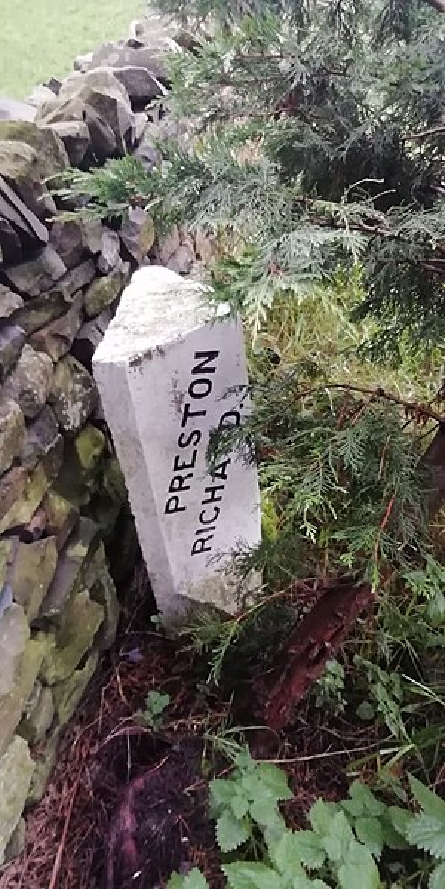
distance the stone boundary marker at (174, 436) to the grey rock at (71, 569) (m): 0.33
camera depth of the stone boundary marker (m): 2.29
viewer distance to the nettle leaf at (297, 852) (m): 2.05
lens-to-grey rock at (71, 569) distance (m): 2.37
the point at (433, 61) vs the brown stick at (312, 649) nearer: point at (433, 61)
